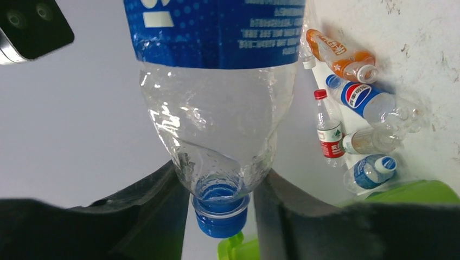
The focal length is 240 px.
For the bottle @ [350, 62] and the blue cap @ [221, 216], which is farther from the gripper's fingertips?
bottle

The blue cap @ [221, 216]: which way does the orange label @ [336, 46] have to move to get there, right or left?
left

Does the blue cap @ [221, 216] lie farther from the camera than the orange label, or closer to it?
closer

